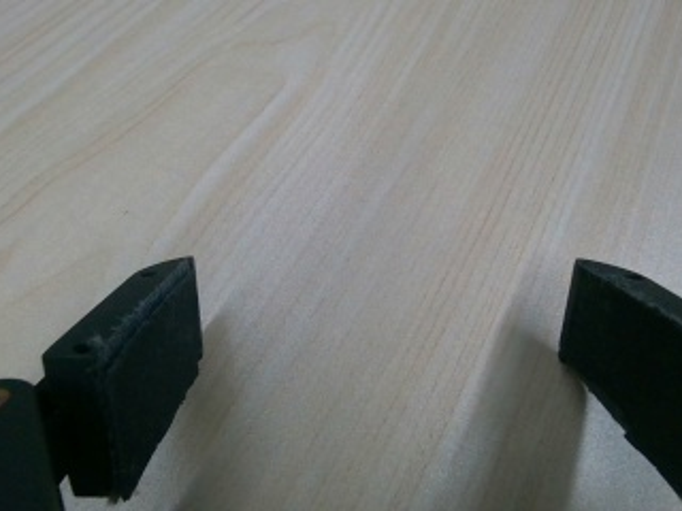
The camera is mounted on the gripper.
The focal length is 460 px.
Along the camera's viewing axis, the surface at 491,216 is 12.1 centimeters out.
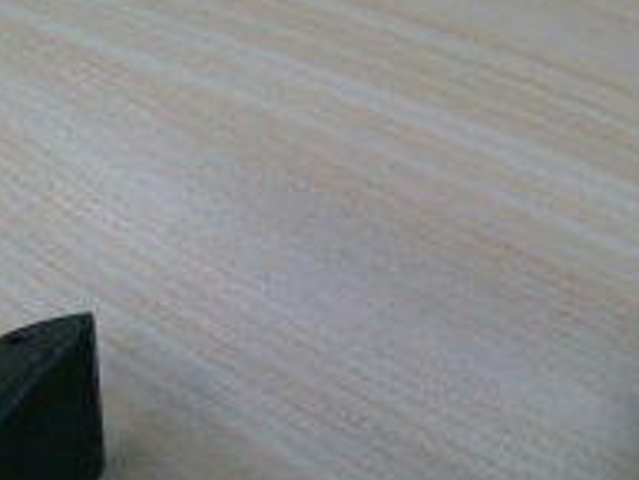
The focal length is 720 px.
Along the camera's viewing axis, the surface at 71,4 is 15.3 centimeters out.
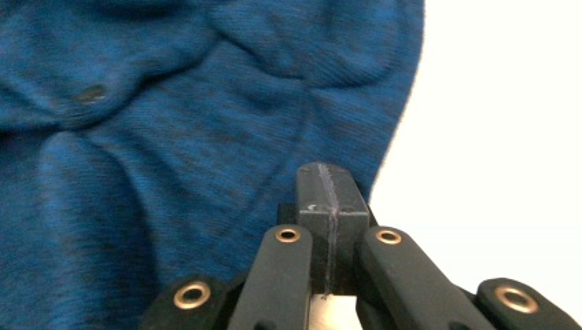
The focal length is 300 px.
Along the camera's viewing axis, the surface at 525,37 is 16.9 centimeters out.
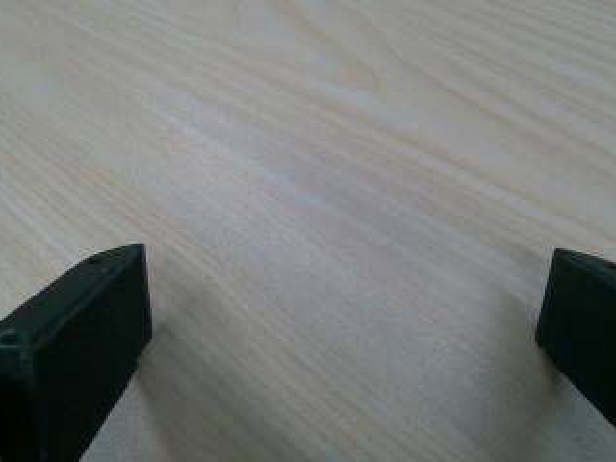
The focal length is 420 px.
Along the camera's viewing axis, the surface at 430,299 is 10.4 centimeters out.
